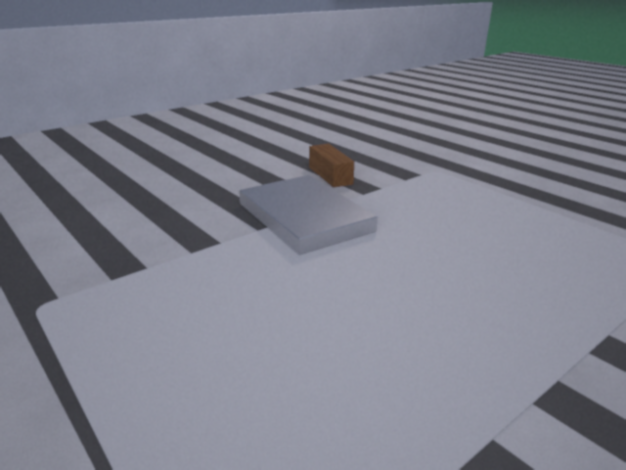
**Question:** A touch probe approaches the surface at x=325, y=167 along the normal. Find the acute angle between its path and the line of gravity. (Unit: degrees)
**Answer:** 90

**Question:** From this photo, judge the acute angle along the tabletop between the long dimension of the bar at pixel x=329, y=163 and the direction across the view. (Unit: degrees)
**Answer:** 67

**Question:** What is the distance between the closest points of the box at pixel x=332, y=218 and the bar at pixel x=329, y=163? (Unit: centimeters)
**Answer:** 2.2

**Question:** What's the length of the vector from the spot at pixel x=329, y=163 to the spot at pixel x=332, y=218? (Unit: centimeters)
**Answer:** 10.9

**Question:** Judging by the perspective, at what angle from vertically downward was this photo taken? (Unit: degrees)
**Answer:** 62

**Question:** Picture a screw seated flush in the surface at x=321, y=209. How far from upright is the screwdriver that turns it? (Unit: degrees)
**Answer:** 0

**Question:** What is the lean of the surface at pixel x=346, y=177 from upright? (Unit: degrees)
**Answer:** 0

